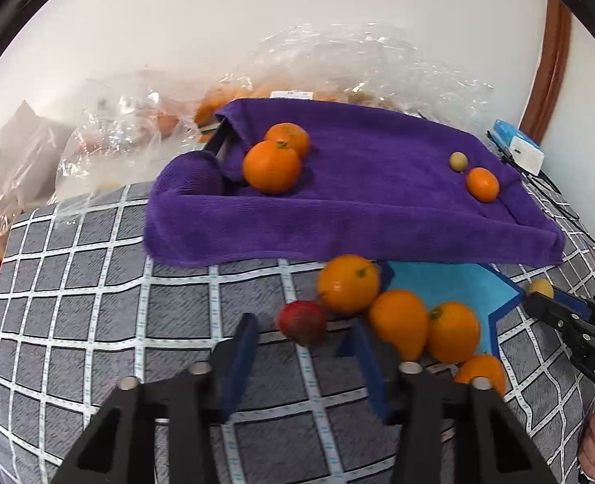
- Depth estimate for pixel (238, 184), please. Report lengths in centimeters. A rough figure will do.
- 18 cm
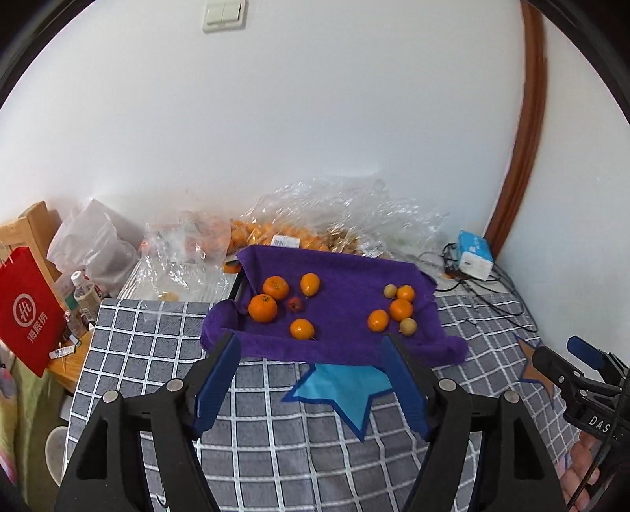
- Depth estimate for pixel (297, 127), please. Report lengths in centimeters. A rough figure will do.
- 44 cm
